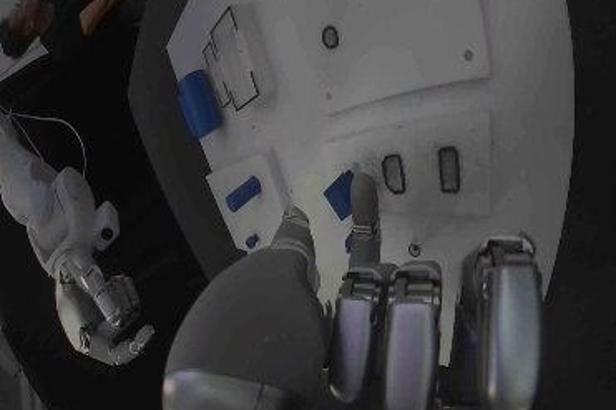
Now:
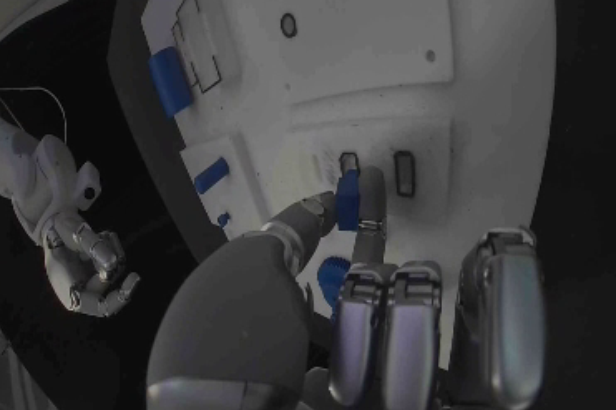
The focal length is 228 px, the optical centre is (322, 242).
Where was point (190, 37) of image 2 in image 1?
[224, 56]
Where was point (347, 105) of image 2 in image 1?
[389, 110]
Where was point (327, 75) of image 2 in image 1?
[371, 81]
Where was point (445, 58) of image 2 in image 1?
[482, 56]
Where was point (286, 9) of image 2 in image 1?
[328, 22]
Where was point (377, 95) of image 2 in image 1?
[418, 98]
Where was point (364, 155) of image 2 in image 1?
[408, 155]
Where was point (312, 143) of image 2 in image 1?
[354, 151]
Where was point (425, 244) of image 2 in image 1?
[468, 242]
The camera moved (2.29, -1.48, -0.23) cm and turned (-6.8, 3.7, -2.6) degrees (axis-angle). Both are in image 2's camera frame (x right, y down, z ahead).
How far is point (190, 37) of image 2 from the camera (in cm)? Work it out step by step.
Same point in image 1: (224, 56)
Lens distortion: too large to triangulate
Depth by eye ≈ 15.0 cm
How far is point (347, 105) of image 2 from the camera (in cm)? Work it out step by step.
Same point in image 1: (389, 110)
Lens distortion: too large to triangulate
Depth by eye ≈ 13.2 cm
